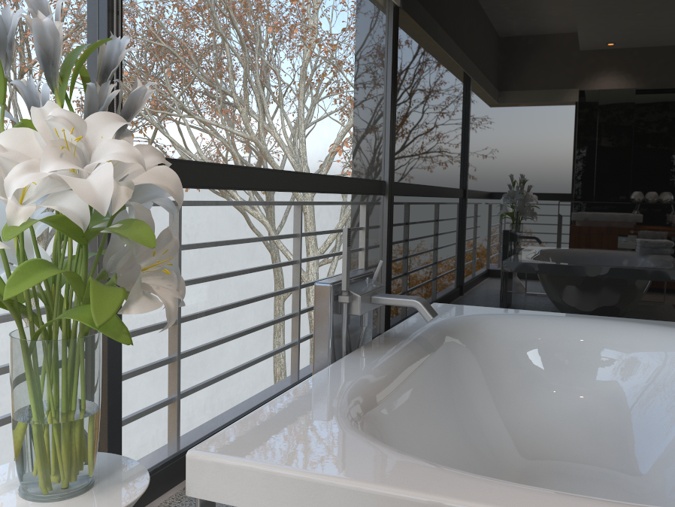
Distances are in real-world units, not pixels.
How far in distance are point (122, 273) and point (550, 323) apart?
6.75 ft

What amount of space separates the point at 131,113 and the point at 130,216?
0.24 m

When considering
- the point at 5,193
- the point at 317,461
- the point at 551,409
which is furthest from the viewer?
the point at 551,409

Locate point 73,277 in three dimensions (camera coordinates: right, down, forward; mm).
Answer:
(-402, 37, 1015)

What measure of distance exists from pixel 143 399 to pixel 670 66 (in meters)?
3.23

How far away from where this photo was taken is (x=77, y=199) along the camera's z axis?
0.96 meters

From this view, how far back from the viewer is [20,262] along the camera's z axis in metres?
1.01

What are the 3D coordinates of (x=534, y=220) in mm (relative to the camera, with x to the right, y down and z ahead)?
(1174, -195, 3974)

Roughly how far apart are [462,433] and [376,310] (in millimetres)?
5075

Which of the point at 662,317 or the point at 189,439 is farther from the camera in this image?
the point at 189,439

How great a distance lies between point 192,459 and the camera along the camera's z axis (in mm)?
1215

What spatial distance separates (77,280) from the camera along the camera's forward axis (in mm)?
1023

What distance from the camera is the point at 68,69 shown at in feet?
3.34

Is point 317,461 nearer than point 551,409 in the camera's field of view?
Yes

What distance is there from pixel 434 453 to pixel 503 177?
245cm

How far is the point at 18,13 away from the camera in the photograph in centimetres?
106

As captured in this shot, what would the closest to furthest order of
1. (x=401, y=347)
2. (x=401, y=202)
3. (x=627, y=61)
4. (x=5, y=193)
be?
1. (x=5, y=193)
2. (x=401, y=347)
3. (x=627, y=61)
4. (x=401, y=202)

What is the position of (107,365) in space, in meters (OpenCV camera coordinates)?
(-0.64, 0.31, 1.86)

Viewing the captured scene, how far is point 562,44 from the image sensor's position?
384 centimetres

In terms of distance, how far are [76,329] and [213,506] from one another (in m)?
0.46

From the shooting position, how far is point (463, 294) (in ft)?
13.7

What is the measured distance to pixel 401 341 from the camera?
219cm
